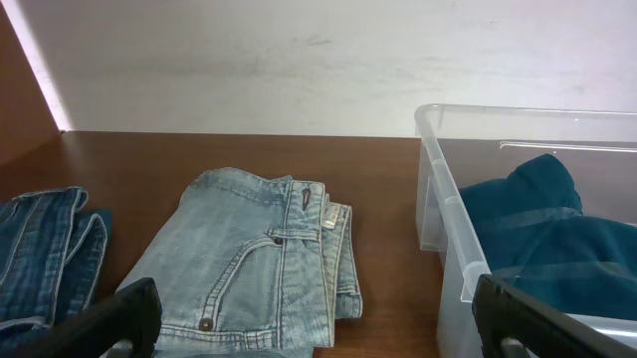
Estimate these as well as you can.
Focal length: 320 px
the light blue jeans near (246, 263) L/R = left
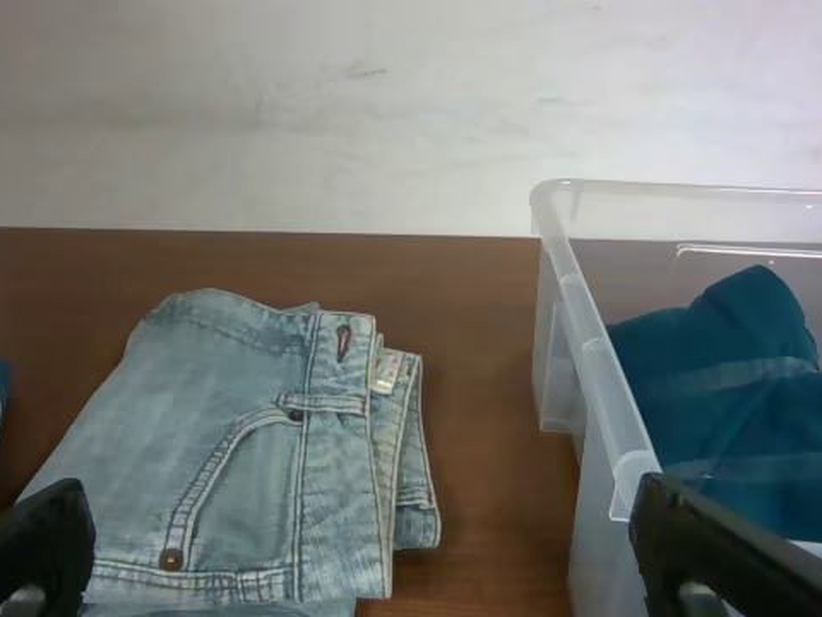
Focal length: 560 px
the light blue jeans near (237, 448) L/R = left
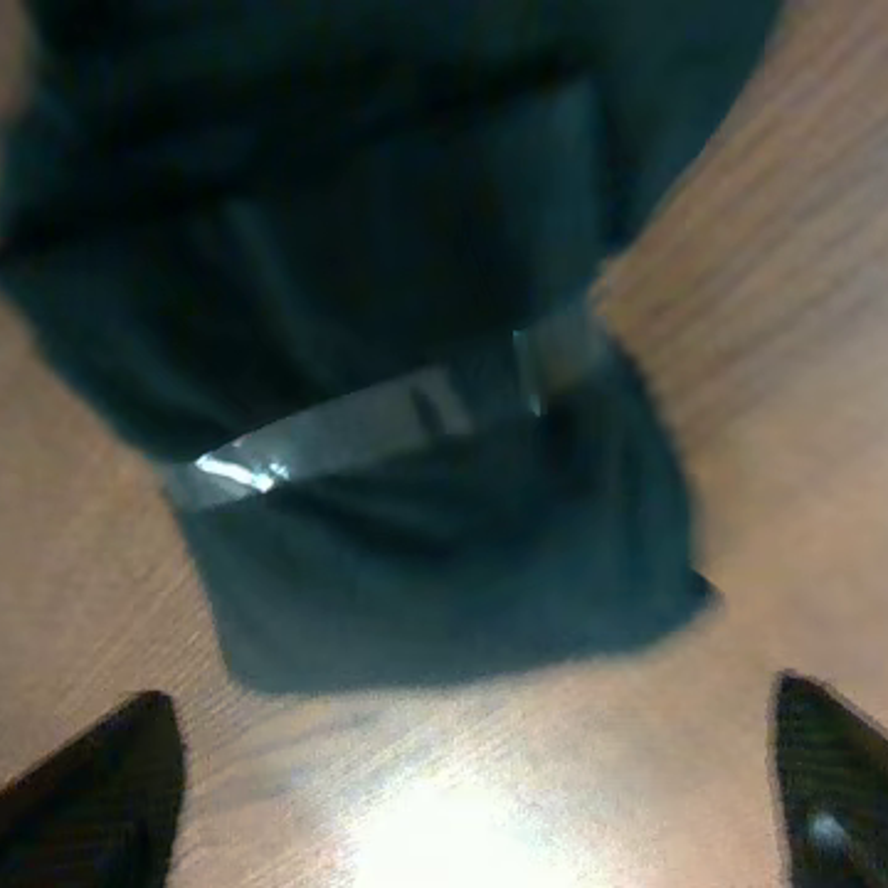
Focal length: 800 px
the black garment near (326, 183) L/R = left
